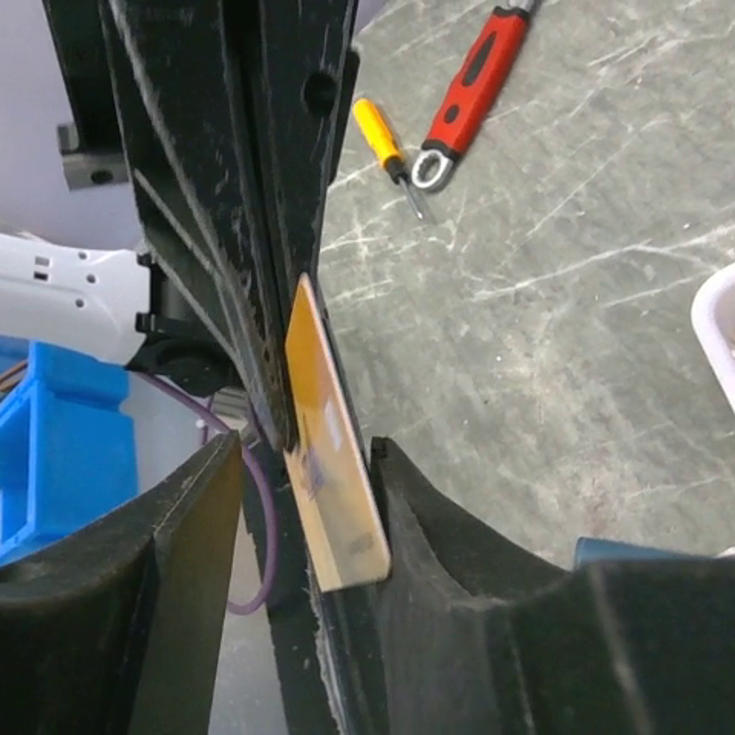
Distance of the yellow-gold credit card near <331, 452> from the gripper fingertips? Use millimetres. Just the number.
15

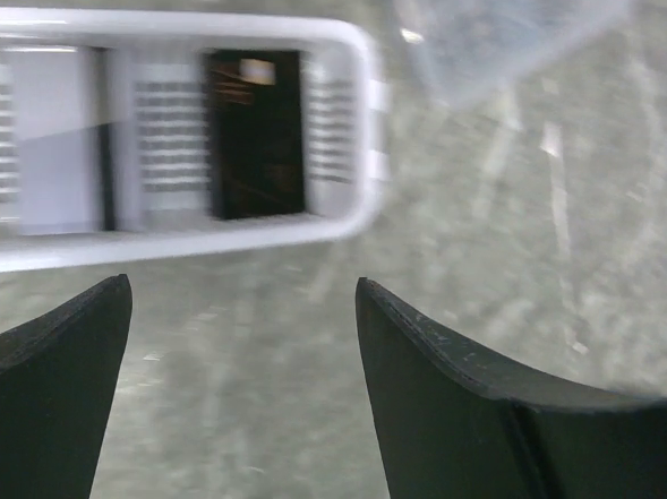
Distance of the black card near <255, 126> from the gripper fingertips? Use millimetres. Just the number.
124

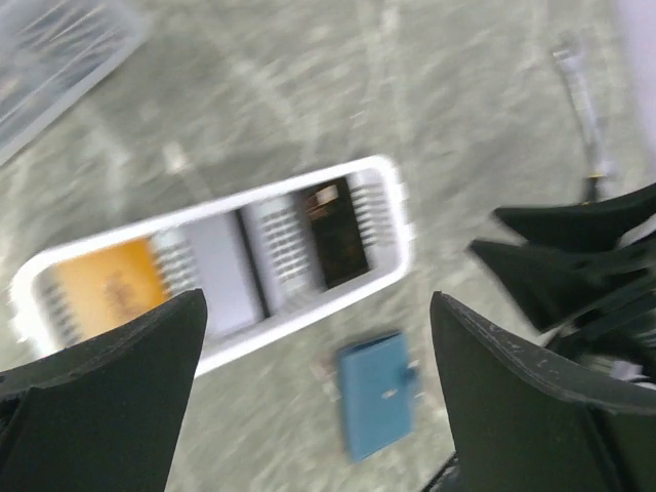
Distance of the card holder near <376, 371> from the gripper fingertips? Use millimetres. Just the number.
279

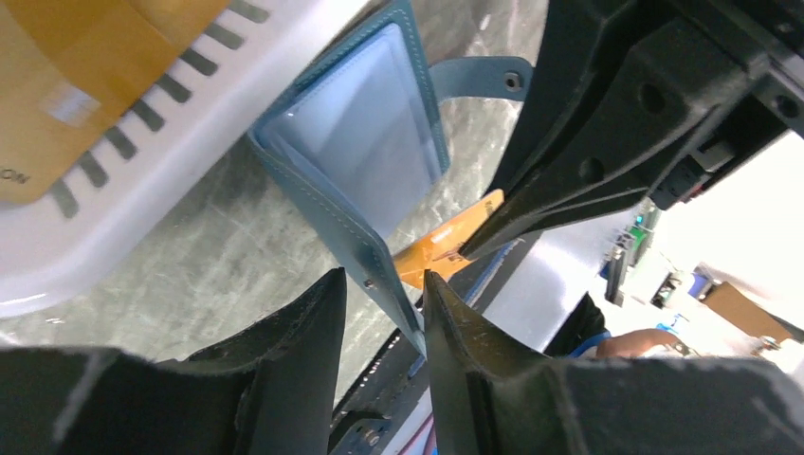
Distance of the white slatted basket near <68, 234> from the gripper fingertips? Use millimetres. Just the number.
92

